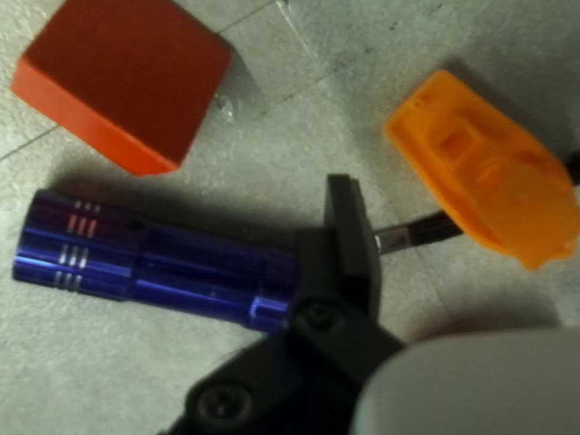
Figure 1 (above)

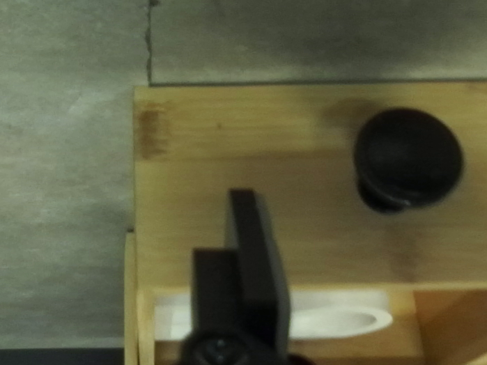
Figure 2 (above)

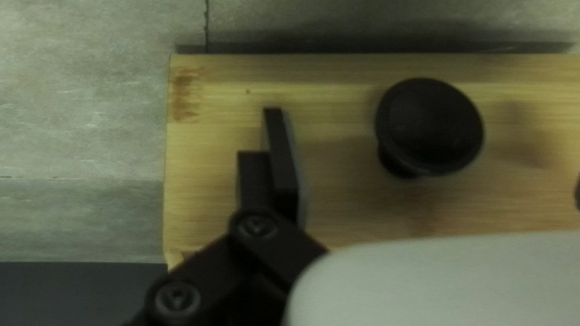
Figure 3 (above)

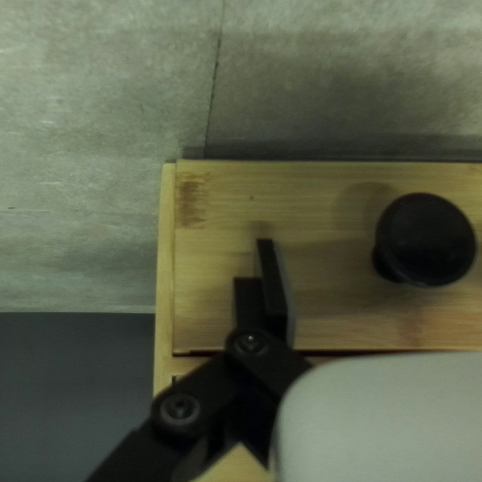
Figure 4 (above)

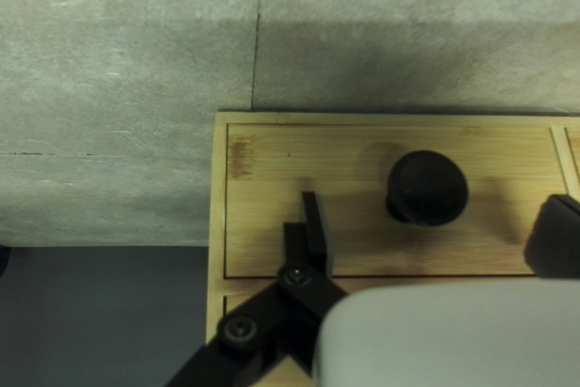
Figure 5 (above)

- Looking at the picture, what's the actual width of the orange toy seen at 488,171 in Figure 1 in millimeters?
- Something like 29 mm.
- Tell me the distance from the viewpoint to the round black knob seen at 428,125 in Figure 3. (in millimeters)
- I'd estimate 163 mm.
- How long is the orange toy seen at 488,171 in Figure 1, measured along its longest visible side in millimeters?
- It measures roughly 58 mm.
